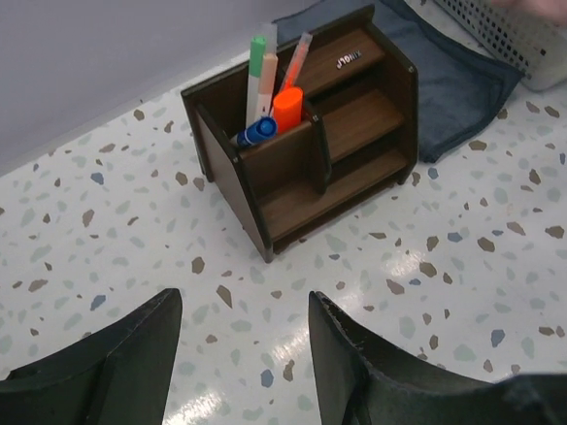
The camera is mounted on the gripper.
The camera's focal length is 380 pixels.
* **the orange-capped marker forward distance from tips along the tool axis:** 194 mm
* **the orange-capped marker left or right of hand:** Right
* **side offset from the jaws to the organizer at (351, 147):** Right by 91 mm
